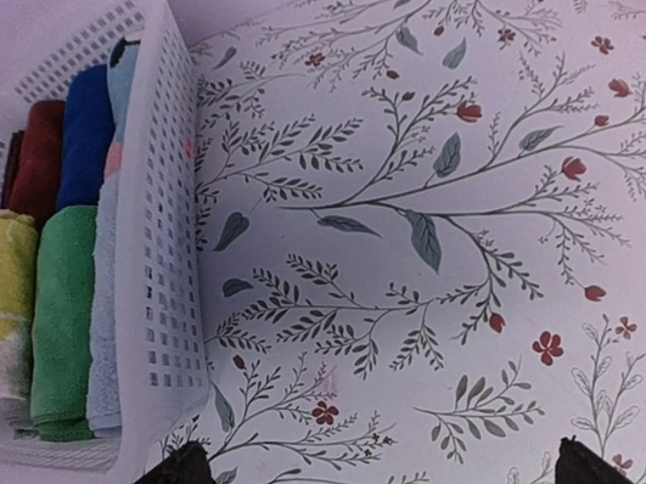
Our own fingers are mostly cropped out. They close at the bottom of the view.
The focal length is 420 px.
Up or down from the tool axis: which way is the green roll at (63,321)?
Down
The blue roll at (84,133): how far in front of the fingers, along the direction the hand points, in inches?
8.3in
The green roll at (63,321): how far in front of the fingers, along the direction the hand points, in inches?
4.1in
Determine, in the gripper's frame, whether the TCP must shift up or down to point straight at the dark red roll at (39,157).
Up
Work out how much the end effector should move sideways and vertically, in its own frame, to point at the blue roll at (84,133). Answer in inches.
Left: 9.1in, then up: 2.6in
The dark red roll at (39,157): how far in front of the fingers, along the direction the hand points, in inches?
8.5in
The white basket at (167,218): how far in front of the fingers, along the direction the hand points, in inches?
5.6in
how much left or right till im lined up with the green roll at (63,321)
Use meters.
Left: 0.198m
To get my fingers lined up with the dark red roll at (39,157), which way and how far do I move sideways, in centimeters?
Left: 29.8cm
